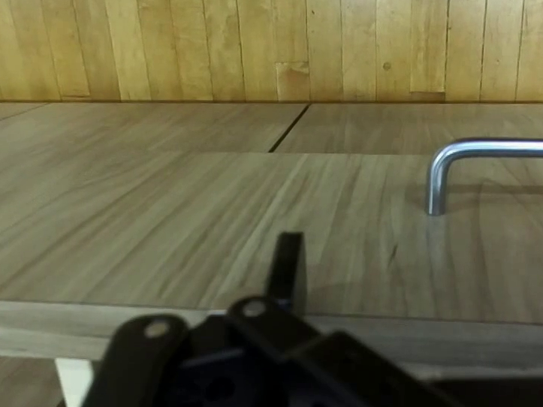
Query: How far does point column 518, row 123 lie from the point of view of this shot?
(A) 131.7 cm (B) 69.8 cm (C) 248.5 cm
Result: B
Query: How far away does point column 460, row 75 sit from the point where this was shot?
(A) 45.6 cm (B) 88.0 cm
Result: B
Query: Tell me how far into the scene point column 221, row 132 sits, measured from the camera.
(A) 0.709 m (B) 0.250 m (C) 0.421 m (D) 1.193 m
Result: A
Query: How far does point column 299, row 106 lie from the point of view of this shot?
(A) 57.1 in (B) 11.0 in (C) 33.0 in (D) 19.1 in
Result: C
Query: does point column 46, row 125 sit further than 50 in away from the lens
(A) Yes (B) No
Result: B
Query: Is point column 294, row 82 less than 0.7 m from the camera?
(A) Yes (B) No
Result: B
